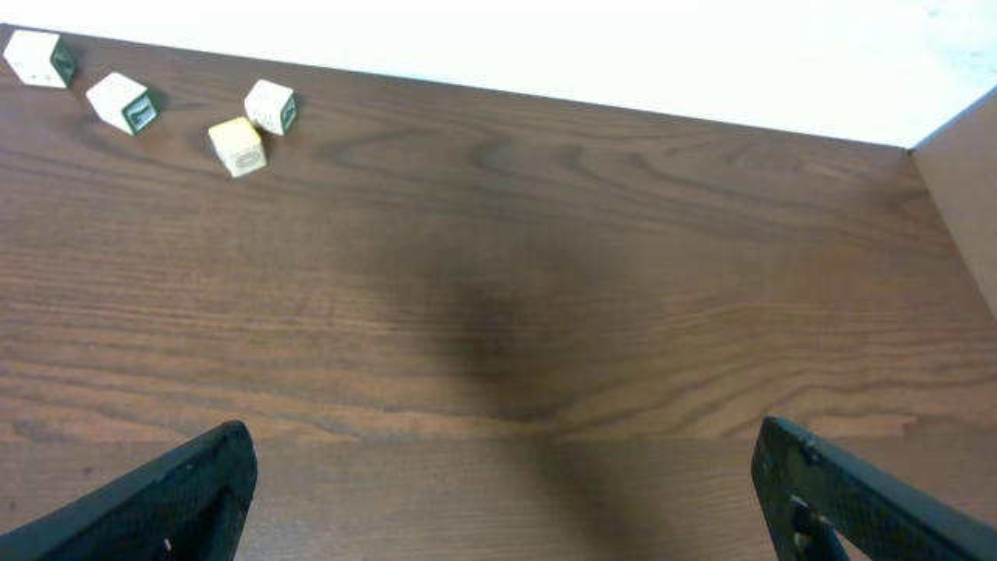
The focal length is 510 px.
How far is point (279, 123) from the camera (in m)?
0.437
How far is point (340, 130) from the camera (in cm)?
46.8
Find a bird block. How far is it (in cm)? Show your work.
Location: (36, 53)
Edge pixels: (37, 85), (43, 32)
Span in the image = √((43 - 37)² + (85 - 32)²) = 53 px
Real span ≈ 4.3 cm
Depth = focal length · real span / span in the image = 510 · 4.3 / 53 = 41.4 cm
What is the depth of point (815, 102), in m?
0.558
